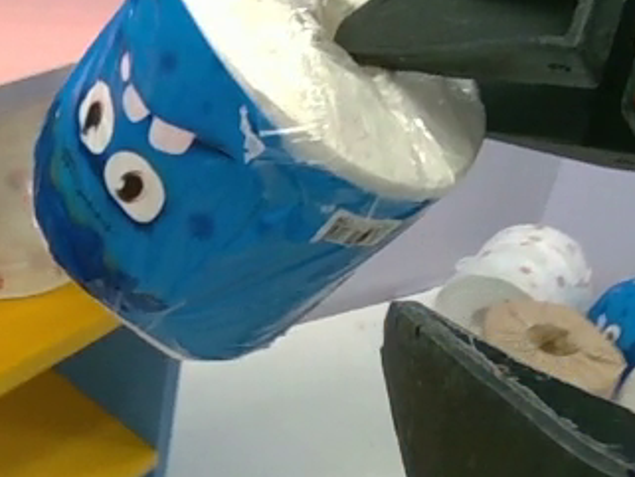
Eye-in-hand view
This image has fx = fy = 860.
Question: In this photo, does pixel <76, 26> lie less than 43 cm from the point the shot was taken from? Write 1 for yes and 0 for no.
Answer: 1

